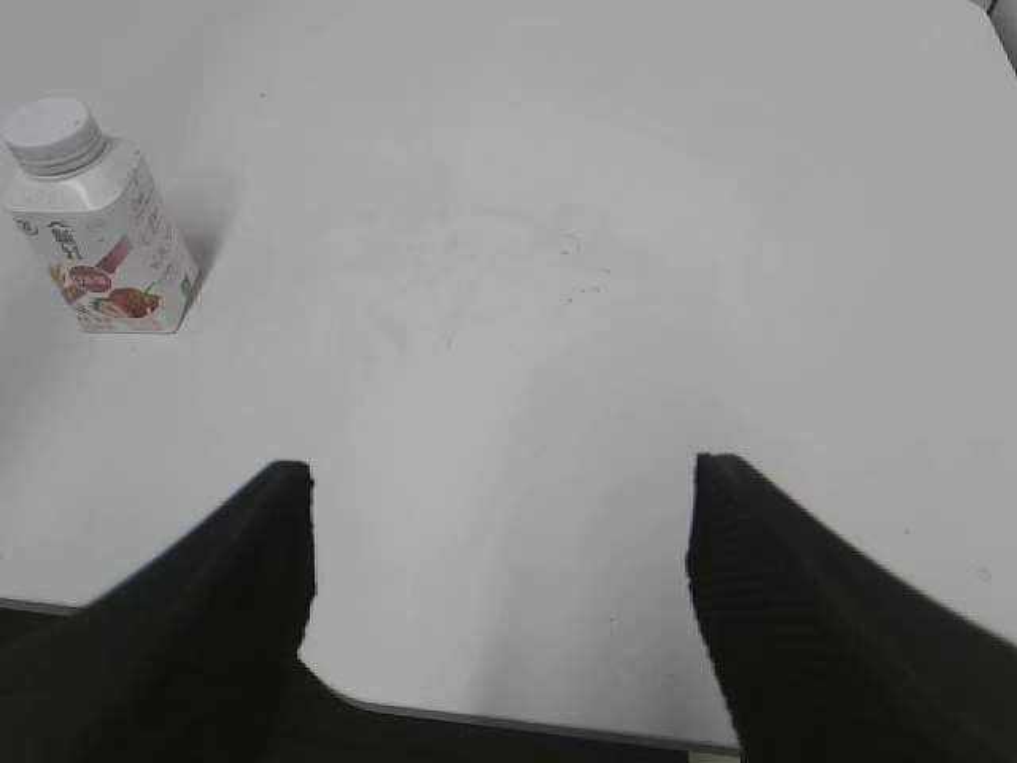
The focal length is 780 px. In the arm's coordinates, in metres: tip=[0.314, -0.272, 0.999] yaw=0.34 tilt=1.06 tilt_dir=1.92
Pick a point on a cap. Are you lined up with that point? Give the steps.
Cap: at (54, 135)
Going straight down, the gripper lands: below the picture
Gap right in the picture ≈ -0.201 m
Gap up in the picture ≈ 0.244 m
Picture right, in the arm's axes = (cos(yaw), sin(yaw)) = (cos(0.34), sin(0.34)) = (0.943, 0.333)
Picture up, in the arm's axes = (-sin(yaw), cos(yaw)) = (-0.333, 0.943)
Move = gap right * picture right + gap up * picture up = -0.201 * (0.943, 0.333) + 0.244 * (-0.333, 0.943) = (-0.271, 0.163) m
Goal = tip + move = (0.314, -0.272) + (-0.271, 0.163) = (0.043, -0.109) m
Length of the move = sqrt((-0.271)^2 + 0.163^2) = 0.316 m
Lined up (within 0.02 m)? 0.316 >= 0.02, so no
